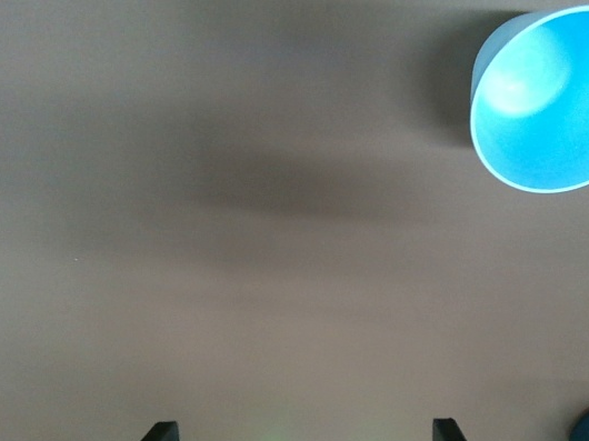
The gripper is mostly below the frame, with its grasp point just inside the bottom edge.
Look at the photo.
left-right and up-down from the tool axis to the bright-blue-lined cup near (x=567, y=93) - 13.9 cm right and 14.7 cm up
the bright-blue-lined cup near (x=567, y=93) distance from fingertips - 22.0 cm
